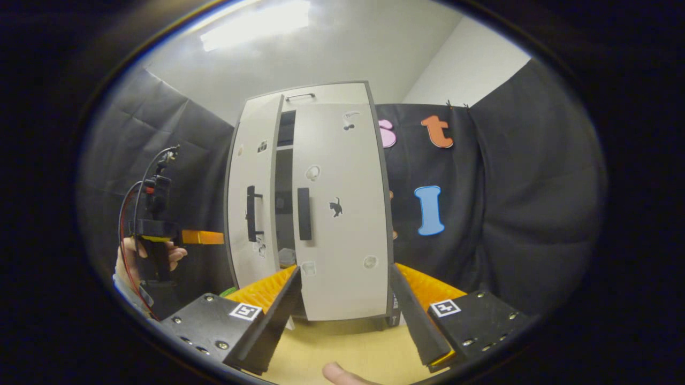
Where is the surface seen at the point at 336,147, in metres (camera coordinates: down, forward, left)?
(-0.168, 0.501, 0.022)

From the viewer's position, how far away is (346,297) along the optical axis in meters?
0.43

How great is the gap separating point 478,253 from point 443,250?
0.951 ft

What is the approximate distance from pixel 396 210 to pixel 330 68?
1.85 m

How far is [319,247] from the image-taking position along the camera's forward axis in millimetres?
461

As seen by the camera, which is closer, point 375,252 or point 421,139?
point 375,252

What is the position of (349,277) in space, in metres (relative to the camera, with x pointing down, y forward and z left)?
(0.261, 0.437, -0.017)

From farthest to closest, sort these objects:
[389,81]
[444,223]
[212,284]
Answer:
1. [389,81]
2. [444,223]
3. [212,284]

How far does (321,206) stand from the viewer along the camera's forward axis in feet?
1.57

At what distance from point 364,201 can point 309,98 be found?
0.48m

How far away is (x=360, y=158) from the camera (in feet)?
1.60

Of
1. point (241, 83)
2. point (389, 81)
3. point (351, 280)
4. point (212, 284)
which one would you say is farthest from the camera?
point (389, 81)

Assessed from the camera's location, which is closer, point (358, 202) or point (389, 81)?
point (358, 202)

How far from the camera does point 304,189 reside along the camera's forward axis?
0.48 m

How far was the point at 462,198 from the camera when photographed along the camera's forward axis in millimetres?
837

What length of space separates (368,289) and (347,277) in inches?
3.08

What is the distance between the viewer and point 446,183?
870mm

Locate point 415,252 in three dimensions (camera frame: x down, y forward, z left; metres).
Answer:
(0.362, 0.872, -0.412)

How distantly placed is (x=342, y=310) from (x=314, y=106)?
2.579 ft

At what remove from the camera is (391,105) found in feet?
3.26

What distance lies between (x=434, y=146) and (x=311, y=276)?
3.305ft

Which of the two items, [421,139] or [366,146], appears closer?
[366,146]

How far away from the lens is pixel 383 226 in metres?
0.45
